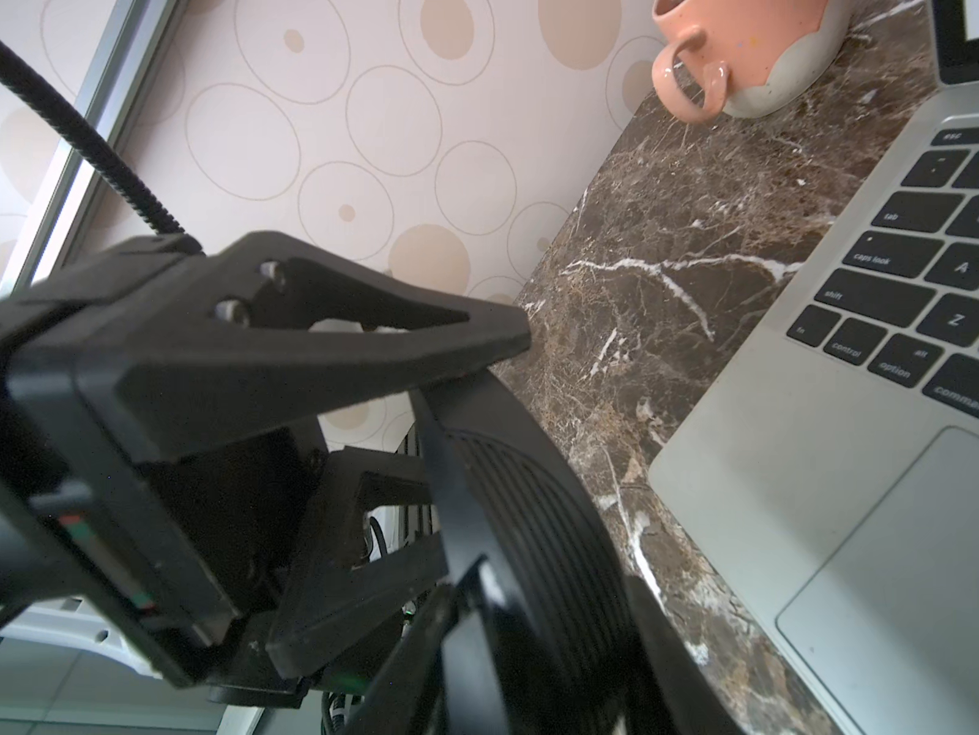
(1) From what the wrist cam shows, up or down to be dead-on the pink mug seen at column 755, row 49? Reply in plain English.
Solution: To point right at the pink mug seen at column 755, row 49, the image-frame shift for the gripper is up.
(2) Should the TCP slide left or right to align with the silver-grey laptop seen at column 890, row 473? Reply in plain English.
Solution: Horizontally, the silver-grey laptop seen at column 890, row 473 is offset from the gripper to the right.
(3) What lateral correction lines the TCP up with the pink mug seen at column 755, row 49? Reply in plain English.
Solution: The TCP must translate sideways to align with the pink mug seen at column 755, row 49, by 12.5 centimetres right.
(4) In this picture, how far from the camera is the silver-grey laptop seen at column 890, row 473? Reply in plain English.
Solution: The range from the camera to the silver-grey laptop seen at column 890, row 473 is 13.8 centimetres.
(5) Please estimate how far the pink mug seen at column 755, row 49 lies ahead of the gripper tips along its pointing axis. Reply in plain English.
Solution: In the gripper's forward direction, the gap from the tips to the pink mug seen at column 755, row 49 measures 23.2 centimetres.
